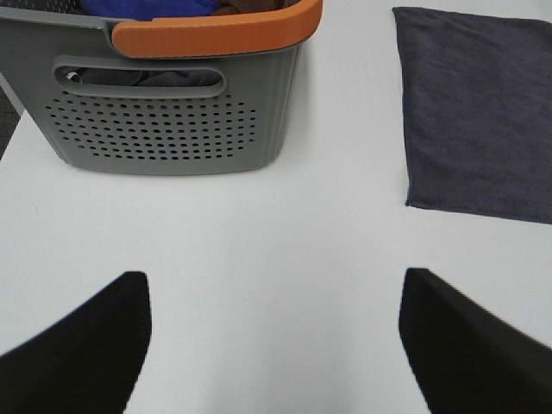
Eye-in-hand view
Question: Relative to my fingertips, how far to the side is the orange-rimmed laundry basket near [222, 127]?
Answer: left 4.1 cm

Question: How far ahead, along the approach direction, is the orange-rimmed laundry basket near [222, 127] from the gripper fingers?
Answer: 26.2 cm

